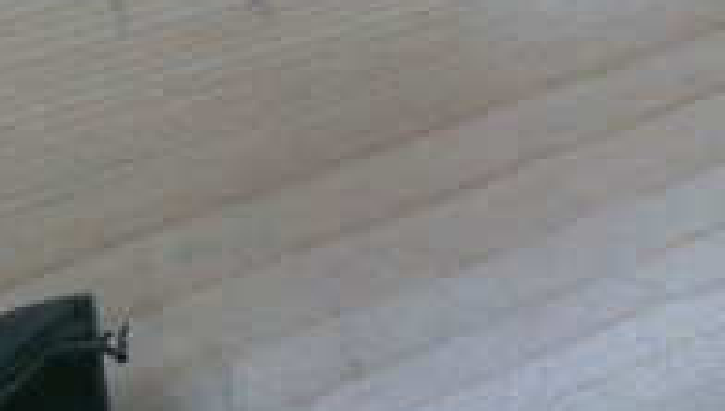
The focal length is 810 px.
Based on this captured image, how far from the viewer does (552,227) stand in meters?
0.11

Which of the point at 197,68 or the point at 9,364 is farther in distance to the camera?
the point at 197,68

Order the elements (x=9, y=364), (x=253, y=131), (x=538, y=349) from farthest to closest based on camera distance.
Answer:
(x=253, y=131) > (x=538, y=349) > (x=9, y=364)

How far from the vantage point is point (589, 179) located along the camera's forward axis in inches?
4.50

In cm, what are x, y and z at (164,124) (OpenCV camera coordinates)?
(-2.9, -1.2, 12.4)

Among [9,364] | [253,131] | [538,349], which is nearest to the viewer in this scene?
[9,364]

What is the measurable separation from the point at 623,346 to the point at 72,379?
2.59 inches

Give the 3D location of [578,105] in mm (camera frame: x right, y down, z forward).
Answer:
(33, -15, 121)

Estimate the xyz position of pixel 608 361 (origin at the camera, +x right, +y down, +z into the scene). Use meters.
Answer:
(0.032, 0.020, 0.100)

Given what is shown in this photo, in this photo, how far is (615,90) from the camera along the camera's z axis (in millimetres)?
122

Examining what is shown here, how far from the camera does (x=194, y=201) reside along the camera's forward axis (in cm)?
11.6

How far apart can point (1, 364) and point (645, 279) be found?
0.08m

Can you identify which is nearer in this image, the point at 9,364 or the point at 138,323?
the point at 9,364

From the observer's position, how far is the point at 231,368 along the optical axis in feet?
0.34

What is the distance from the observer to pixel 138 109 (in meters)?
0.13

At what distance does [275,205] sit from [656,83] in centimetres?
6.1

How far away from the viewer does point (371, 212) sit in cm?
11.4

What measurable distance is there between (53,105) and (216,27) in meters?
0.03

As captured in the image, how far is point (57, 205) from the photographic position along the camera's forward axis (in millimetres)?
117

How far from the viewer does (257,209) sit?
0.378 ft

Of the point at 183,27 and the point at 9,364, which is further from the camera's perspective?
the point at 183,27

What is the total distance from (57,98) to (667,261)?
0.09m
